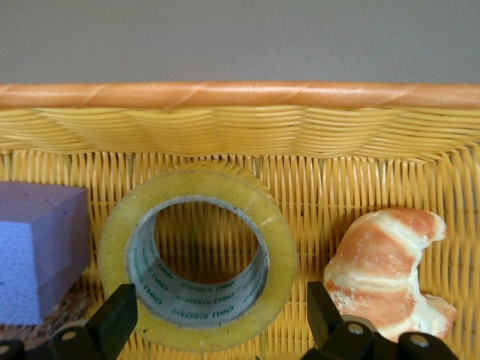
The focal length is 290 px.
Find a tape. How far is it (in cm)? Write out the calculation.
Position in the image: (187, 315)
Edge pixels: (152, 179), (241, 342)
Size in pixels = sqrt((241 - 152)**2 + (342 - 179)**2) = 186 px
Actual size ~ 10.5 cm
Distance from the camera = focal length * actual size / size in pixels = 290 * 10.5 / 186 = 16.4 cm
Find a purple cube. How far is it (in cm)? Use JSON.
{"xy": [43, 217], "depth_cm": 15.6}
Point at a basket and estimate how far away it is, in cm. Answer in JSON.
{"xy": [340, 151], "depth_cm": 19.0}
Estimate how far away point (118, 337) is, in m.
0.127
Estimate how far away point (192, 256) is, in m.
0.215
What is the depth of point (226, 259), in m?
0.214
